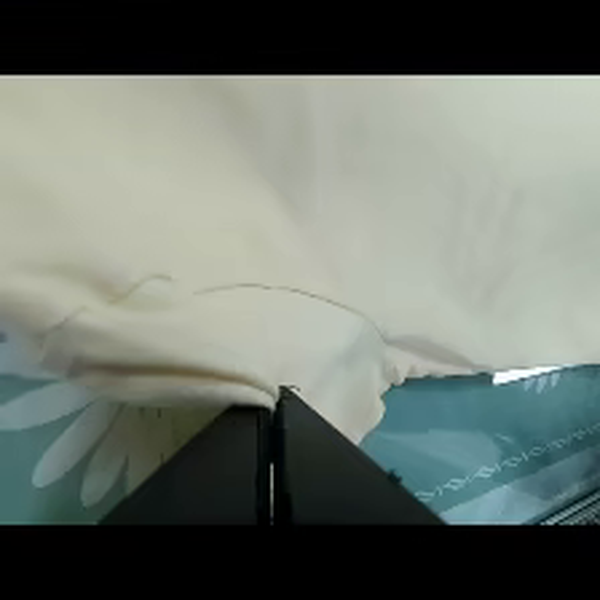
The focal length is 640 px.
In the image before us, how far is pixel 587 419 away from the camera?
51.3 cm

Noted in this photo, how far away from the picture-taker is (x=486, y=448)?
41.4cm

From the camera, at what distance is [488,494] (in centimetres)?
43.0

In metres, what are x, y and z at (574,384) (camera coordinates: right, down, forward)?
(0.218, 0.055, 0.476)

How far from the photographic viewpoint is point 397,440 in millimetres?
346

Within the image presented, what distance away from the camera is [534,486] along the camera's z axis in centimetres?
47.9

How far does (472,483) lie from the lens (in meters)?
0.411

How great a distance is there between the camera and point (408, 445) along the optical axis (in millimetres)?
353

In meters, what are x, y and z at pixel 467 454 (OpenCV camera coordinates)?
(0.116, 0.089, 0.398)

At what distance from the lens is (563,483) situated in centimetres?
51.8

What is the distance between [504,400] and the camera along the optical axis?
0.412 metres
